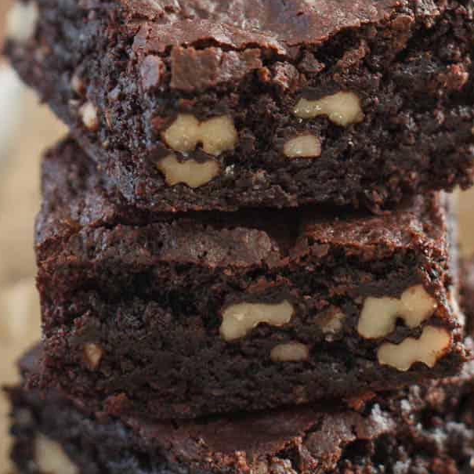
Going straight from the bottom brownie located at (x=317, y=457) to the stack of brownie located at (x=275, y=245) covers 0.028 m.
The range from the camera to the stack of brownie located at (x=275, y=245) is 0.335 m.
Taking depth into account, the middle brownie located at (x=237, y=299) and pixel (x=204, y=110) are 0.027 m apart.
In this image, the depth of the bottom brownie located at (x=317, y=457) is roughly 0.335 m.
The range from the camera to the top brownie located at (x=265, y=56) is 0.327 m.
